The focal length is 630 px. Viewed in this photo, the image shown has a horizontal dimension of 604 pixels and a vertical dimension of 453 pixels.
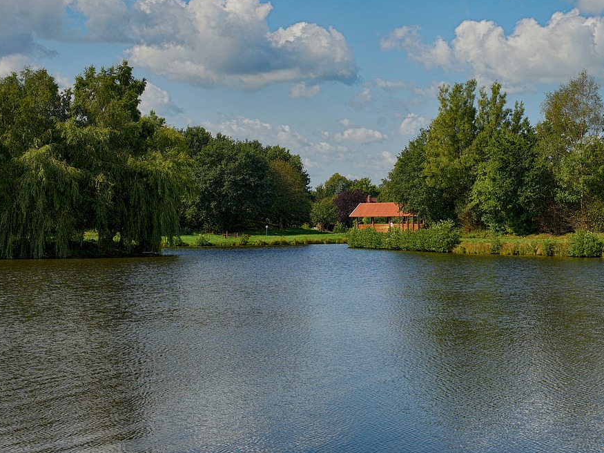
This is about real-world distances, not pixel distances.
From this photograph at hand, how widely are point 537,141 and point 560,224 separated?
8.16 meters

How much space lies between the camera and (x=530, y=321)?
49.2ft

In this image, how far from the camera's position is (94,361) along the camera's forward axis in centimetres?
1146

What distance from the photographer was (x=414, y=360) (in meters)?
11.2

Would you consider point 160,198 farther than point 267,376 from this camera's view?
Yes

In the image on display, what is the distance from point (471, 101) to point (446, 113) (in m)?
2.63

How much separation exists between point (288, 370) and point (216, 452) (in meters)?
3.73

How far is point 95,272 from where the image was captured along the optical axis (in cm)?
2883

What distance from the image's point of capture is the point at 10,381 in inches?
399

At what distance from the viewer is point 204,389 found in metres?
9.49

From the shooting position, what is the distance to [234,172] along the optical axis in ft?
229

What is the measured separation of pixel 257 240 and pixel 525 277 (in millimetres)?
36458

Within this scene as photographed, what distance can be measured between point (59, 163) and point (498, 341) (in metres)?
29.8

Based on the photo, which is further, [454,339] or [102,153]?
[102,153]

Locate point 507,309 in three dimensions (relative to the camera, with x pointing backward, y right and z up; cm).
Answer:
(-1711, 564, -226)

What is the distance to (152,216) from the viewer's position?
39.6 meters

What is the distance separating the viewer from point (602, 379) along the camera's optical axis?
9.57 metres

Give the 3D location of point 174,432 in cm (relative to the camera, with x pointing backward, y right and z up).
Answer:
(-765, -148, -242)

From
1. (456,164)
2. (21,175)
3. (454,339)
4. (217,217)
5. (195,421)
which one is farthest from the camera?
(217,217)

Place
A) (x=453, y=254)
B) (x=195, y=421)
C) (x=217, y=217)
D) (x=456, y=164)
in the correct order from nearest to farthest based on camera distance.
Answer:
(x=195, y=421) < (x=453, y=254) < (x=456, y=164) < (x=217, y=217)

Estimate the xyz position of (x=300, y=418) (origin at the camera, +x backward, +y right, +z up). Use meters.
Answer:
(-8.07, -0.01, -2.41)

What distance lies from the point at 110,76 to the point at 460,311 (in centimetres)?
4030
